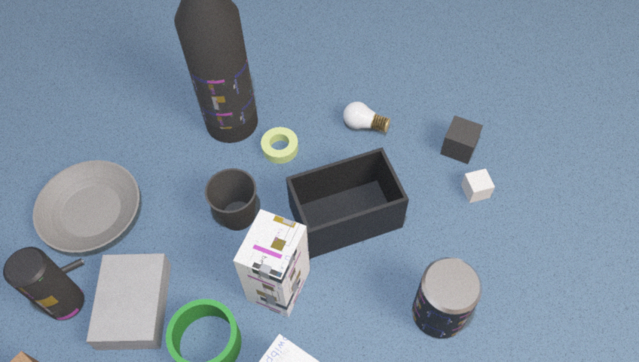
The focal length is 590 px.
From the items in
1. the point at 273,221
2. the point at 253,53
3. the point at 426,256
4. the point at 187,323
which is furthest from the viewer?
the point at 253,53

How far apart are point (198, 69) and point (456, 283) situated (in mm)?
450

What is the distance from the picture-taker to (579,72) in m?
1.034

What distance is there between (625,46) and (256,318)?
0.813 meters

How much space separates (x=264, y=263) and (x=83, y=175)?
39.2cm

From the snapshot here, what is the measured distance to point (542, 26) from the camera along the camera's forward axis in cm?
109.2

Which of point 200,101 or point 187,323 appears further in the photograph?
point 200,101

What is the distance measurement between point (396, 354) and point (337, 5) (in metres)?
0.669

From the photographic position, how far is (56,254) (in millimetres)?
870

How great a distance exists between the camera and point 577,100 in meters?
1.001

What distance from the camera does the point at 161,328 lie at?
31.50 inches

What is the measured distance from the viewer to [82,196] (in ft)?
3.005

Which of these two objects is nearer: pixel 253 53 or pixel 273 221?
pixel 273 221

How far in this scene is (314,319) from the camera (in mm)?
812

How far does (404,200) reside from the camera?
2.651 feet

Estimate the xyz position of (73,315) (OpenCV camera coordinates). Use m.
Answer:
(-0.341, 0.186, 0.815)

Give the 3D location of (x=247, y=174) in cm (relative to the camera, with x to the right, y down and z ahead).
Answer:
(-10.3, -0.9, 84.5)
